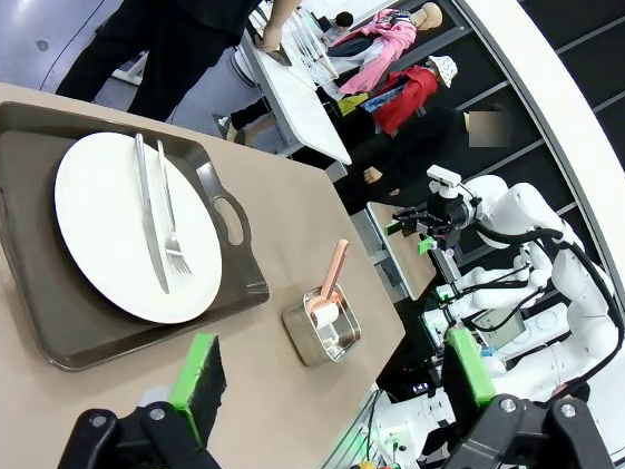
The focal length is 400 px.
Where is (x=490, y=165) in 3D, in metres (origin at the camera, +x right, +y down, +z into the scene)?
(1.768, -0.686, 3.723)

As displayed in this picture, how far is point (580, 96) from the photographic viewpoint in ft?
10.34

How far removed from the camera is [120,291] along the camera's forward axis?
385 mm

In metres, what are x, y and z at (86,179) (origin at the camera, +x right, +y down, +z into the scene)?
(-0.255, -0.060, 0.406)

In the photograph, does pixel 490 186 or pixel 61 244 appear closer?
pixel 61 244

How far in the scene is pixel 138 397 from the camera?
1.172ft

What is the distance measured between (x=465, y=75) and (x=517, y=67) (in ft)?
1.88

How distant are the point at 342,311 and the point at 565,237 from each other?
0.49 m

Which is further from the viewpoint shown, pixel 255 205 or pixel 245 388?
pixel 255 205

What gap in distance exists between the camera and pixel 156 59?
114.2cm

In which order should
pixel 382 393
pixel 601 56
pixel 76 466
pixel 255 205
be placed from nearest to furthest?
pixel 76 466 < pixel 255 205 < pixel 382 393 < pixel 601 56

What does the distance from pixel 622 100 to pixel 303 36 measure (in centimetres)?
319.8

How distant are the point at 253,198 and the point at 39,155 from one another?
1.466 ft

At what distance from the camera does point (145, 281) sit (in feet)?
1.41

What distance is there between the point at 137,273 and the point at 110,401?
148mm

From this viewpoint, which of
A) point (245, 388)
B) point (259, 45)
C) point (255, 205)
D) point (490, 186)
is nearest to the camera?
point (245, 388)

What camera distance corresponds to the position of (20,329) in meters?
0.28

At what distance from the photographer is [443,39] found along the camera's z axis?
12.391 feet

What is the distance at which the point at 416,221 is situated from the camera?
82.9 centimetres

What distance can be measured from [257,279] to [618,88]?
413.1 cm

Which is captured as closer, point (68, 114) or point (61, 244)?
point (61, 244)

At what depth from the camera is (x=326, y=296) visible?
2.307 ft

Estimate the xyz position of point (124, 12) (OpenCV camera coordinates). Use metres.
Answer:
(-0.610, -0.705, 1.065)
